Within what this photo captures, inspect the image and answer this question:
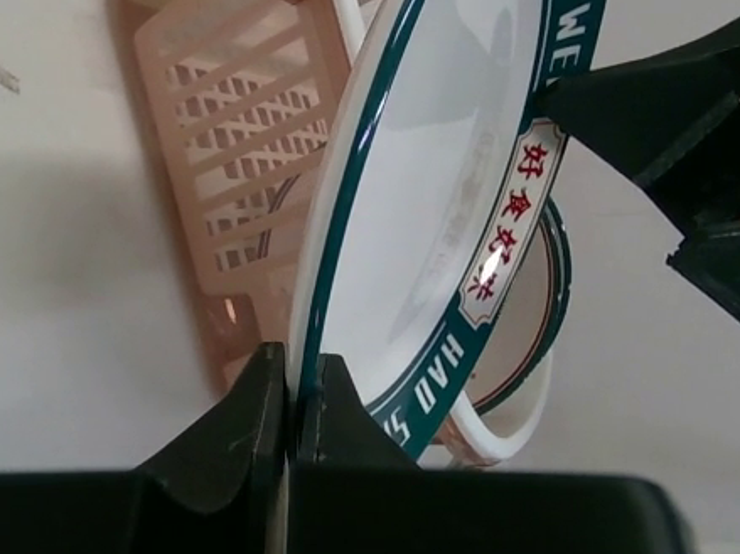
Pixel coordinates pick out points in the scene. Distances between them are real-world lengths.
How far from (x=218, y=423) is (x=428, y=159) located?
12.8 centimetres

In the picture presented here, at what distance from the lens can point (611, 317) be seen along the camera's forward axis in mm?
820

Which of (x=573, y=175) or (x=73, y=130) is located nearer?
(x=73, y=130)

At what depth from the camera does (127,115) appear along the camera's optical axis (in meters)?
0.40

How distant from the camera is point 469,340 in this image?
26.0cm

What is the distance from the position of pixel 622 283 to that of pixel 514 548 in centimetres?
83.2

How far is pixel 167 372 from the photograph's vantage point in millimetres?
378

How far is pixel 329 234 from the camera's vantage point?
0.11 m

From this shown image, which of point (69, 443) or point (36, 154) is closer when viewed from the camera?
point (69, 443)

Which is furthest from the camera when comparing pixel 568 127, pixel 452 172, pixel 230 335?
pixel 230 335

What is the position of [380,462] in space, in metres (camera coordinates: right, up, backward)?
(0.001, -0.023, -0.083)

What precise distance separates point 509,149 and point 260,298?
0.18 m

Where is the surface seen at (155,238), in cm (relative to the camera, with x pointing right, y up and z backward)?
(-13.0, 2.4, -39.6)

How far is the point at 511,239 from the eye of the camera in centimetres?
26.1

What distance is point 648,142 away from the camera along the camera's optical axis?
0.27m

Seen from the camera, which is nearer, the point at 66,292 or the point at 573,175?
the point at 66,292

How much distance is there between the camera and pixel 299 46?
33.3cm

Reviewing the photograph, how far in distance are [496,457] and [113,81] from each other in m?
0.31

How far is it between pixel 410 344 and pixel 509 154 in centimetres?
8.1

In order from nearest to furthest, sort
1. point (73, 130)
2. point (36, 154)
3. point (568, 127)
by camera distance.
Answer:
point (568, 127), point (36, 154), point (73, 130)

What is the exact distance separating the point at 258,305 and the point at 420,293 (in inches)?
6.55

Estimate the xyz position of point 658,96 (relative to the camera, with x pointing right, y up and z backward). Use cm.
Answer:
(10.9, 6.9, -25.9)

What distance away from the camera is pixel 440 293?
0.24 m
